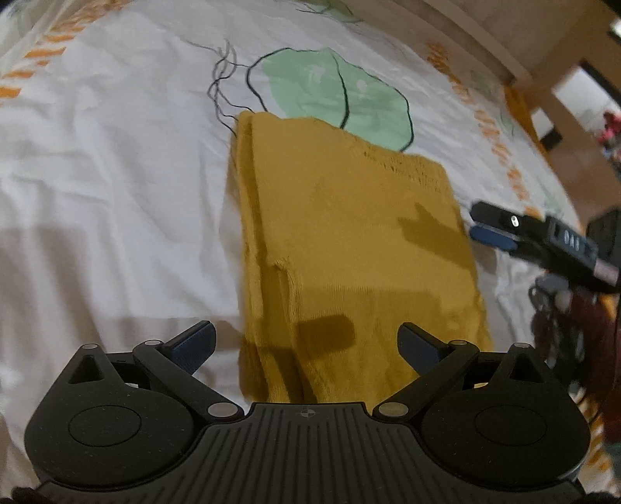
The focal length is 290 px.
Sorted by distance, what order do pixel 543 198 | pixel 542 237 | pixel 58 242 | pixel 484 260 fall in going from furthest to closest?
pixel 543 198
pixel 484 260
pixel 542 237
pixel 58 242

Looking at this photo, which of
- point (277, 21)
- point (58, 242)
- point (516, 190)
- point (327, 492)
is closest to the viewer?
point (327, 492)

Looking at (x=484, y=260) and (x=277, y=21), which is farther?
(x=277, y=21)

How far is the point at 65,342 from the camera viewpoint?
0.106 meters

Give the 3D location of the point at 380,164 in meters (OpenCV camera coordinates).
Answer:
(0.061, -0.080, 0.230)

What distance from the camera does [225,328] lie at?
15.1cm

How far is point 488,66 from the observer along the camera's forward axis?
2.801 feet

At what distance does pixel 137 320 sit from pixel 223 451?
0.376ft

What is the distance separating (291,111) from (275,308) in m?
0.221

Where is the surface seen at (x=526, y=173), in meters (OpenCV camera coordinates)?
(0.534, -0.210, 0.535)

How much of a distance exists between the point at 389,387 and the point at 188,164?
0.204 metres

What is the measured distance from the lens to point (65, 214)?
5.26 inches

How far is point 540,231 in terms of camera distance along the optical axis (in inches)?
6.02

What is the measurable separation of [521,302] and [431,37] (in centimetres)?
101.0

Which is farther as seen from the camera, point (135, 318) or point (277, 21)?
point (277, 21)

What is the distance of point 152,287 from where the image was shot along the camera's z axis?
0.472 feet

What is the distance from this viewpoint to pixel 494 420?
4.9cm

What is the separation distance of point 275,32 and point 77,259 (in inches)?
17.81

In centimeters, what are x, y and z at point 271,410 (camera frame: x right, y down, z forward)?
(-0.9, 3.6, 6.1)

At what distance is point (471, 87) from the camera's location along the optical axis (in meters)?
0.710

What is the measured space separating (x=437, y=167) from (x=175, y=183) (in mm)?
248

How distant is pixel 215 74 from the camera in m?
0.257

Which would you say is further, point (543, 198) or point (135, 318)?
point (543, 198)
